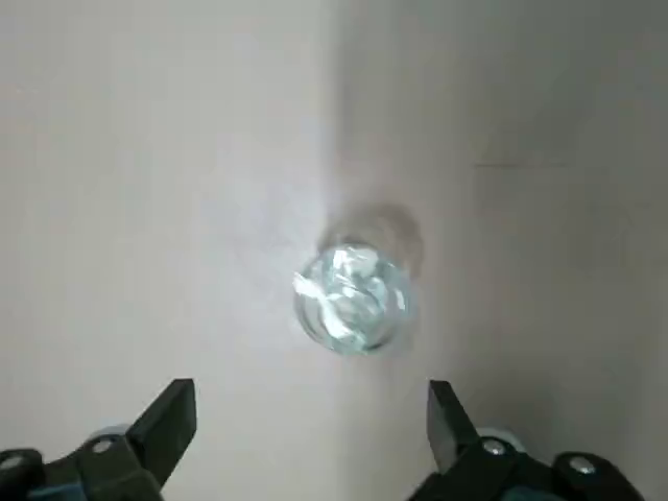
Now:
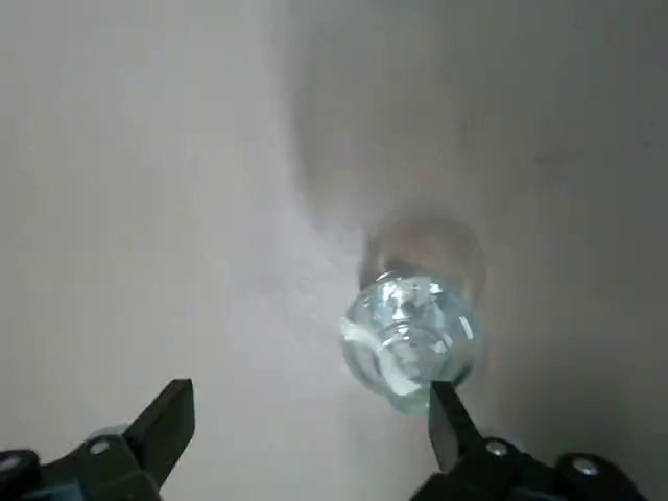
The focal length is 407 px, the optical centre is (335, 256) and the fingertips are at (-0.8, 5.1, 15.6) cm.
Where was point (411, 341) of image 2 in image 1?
[352, 299]
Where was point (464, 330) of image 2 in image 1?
[397, 299]
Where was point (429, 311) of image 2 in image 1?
[371, 279]
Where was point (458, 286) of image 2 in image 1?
[399, 264]
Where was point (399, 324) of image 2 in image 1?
[344, 285]
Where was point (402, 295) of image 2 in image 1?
[350, 263]
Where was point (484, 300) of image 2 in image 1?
[421, 278]
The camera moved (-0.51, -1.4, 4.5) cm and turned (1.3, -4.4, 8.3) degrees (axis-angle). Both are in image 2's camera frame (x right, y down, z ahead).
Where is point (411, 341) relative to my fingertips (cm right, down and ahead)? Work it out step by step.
Same point in image 1: (352, 299)
Lens distortion: small
Without the rotation = (352, 299) rotated by (-1.3, 4.4, -8.3) degrees = (390, 303)
Shift in y = 303 - 341 = -38 px
Pixels from centre = 303 - 256 = 47 px
Depth = (focal length · move down - pixels from centre · move ahead) / shift = (407 · (-1.4) - 47 · 4.5) / (-38) = (-569.8 - 211.5) / (-38) = -781.3 / (-38) = 20.6 cm
Right of the camera = (x - centre x) · depth / focal length = (411 - 335) · 20.6 / 407 = 3.8 cm
Down from the camera = (y - centre y) · depth / focal length = (341 - 256) · 20.6 / 407 = 4.3 cm
From the fingertips = (right, down, depth) - fingertips = (3.8, 4.3, 20.6) - (-0.8, 5.1, 15.6) = (4.6, -0.8, 5.0) cm
If I closed now, would that point be between the fingertips? no
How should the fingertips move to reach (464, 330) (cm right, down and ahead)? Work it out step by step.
Same point in image 1: (397, 299)
Lens distortion: small
Without the rotation = (397, 299) rotated by (-1.3, 4.4, -8.3) degrees = (436, 297)
Shift in y = 297 - 330 = -33 px
Pixels from centre = 297 - 256 = 41 px
Depth = (focal length · move down - pixels from centre · move ahead) / shift = (407 · (-1.4) - 41 · 4.5) / (-33) = (-569.8 - 184.5) / (-33) = -754.3 / (-33) = 22.9 cm
Right of the camera = (x - centre x) · depth / focal length = (464 - 335) · 22.9 / 407 = 7.3 cm
Down from the camera = (y - centre y) · depth / focal length = (330 - 256) · 22.9 / 407 = 4.2 cm
From the fingertips = (right, down, depth) - fingertips = (7.3, 4.2, 22.9) - (-0.8, 5.1, 15.6) = (8.1, -0.9, 7.3) cm
If I closed now, would that point be between the fingertips? no
